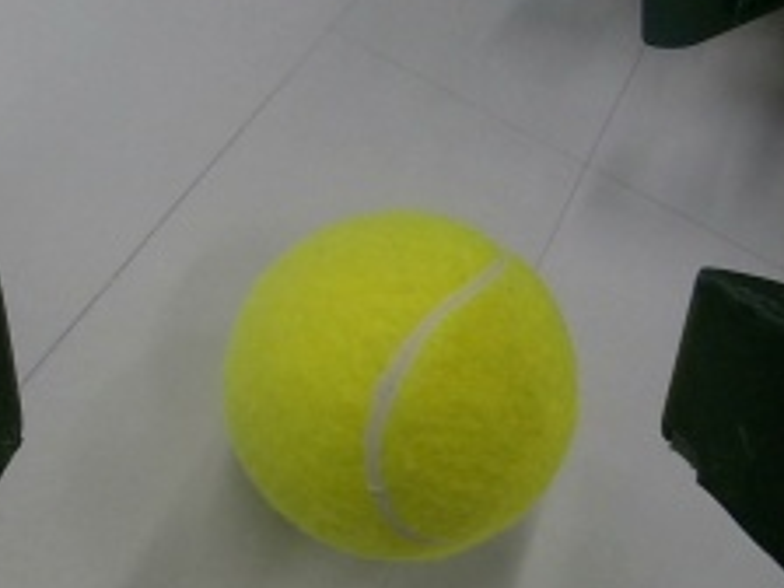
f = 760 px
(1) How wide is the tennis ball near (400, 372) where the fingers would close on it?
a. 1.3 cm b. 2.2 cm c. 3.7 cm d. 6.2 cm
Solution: d. 6.2 cm
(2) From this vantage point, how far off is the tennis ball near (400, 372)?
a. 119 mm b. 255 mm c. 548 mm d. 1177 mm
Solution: a. 119 mm
